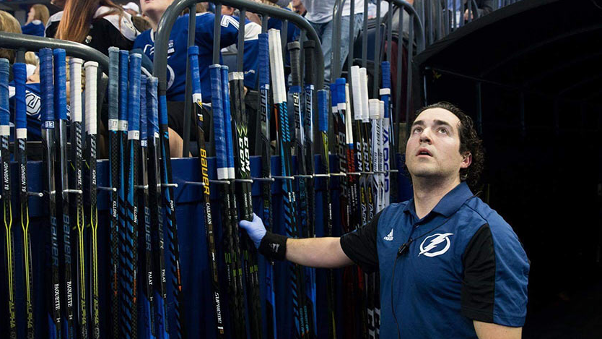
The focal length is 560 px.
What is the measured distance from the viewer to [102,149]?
2677mm

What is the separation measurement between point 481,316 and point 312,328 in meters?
1.34

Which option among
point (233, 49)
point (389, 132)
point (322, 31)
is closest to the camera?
point (389, 132)

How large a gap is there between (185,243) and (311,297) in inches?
37.3

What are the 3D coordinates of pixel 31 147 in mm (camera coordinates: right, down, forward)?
(-1168, -94, 2467)

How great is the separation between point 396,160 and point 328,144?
0.91m

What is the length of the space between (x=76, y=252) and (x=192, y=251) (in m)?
0.67

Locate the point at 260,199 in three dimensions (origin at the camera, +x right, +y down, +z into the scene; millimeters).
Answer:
(-230, 168, 3186)

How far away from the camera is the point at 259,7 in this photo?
9.91 ft

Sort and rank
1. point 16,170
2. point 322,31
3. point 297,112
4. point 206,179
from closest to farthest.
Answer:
point 16,170 < point 206,179 < point 297,112 < point 322,31

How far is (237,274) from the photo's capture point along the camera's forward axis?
2758 mm

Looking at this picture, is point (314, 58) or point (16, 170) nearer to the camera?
point (16, 170)

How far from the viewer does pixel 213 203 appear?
9.38 ft

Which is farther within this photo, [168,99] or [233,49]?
[233,49]

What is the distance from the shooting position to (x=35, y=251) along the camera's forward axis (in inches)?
85.9

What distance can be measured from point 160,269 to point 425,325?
3.80 ft

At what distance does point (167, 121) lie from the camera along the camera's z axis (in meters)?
2.48

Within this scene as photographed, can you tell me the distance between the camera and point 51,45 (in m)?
2.27

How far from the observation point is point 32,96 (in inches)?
104

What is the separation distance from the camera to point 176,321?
2.65 metres

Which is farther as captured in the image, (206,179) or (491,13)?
(491,13)

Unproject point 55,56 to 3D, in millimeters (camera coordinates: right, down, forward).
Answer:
(-913, -423, 2122)

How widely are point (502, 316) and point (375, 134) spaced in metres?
1.86
